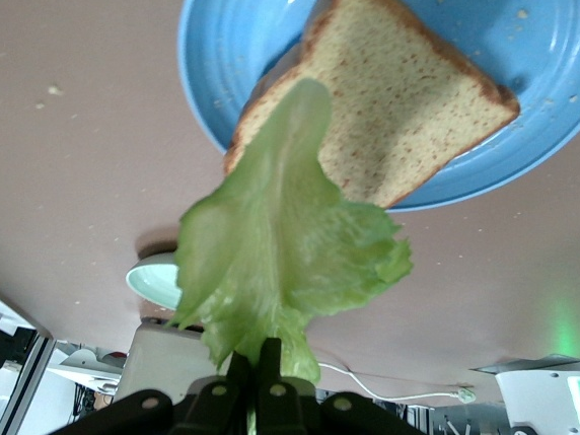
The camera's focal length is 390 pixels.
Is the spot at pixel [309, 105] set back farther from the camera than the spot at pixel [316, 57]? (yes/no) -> no
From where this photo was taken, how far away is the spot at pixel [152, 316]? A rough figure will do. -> ~74 cm
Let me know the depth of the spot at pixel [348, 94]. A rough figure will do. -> ~19 cm
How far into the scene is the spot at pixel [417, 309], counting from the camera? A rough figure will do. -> ~51 cm
